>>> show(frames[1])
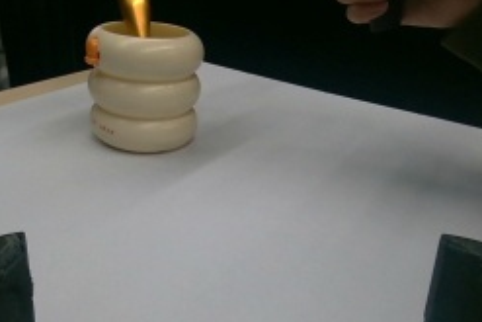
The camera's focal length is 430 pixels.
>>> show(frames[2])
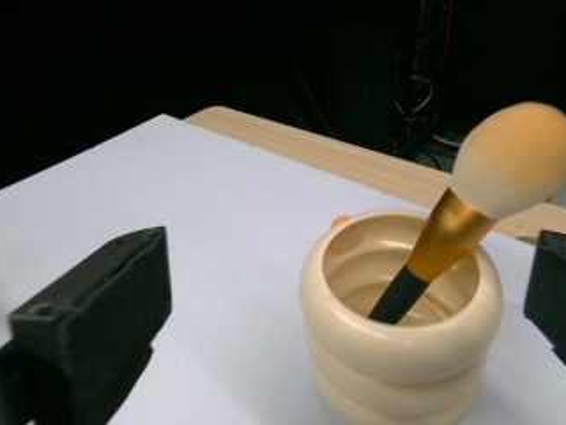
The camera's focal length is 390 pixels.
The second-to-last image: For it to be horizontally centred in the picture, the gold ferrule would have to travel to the right.
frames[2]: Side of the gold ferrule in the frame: right.
